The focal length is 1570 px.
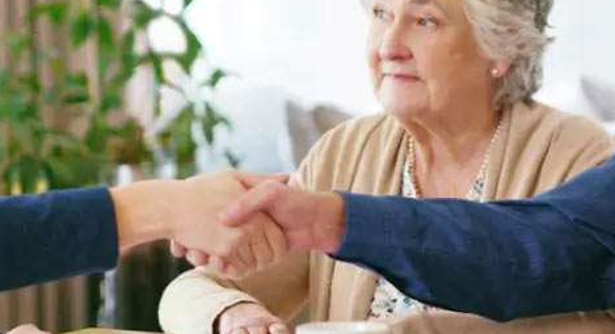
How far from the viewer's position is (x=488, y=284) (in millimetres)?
1861

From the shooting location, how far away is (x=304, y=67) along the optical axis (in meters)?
5.34

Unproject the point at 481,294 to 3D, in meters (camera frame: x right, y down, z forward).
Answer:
(0.21, 0.15, 1.86)

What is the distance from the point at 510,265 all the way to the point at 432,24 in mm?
539

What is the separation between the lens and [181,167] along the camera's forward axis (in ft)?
14.9

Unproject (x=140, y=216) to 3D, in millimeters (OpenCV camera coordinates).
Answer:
(-169, 51, 1603)

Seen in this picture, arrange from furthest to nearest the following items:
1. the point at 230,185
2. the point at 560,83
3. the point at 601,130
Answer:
the point at 560,83, the point at 601,130, the point at 230,185

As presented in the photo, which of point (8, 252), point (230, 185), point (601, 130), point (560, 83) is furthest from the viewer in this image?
point (560, 83)

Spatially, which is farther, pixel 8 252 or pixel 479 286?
pixel 479 286

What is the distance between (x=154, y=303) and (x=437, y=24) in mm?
2078

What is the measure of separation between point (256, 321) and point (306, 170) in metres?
0.51

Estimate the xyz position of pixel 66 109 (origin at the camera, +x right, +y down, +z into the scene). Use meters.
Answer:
(-0.76, -0.18, 4.94)

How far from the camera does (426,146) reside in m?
2.34

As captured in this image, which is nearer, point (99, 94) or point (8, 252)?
point (8, 252)

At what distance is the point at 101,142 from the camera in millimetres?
4511

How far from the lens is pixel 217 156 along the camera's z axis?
4.88 metres

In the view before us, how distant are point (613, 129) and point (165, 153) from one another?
1.36 metres

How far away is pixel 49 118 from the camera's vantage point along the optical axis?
4911mm

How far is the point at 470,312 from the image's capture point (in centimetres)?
187

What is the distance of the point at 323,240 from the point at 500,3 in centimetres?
61

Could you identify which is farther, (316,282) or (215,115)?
(215,115)

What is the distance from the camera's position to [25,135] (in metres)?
4.51

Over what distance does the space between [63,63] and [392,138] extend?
2.58 meters
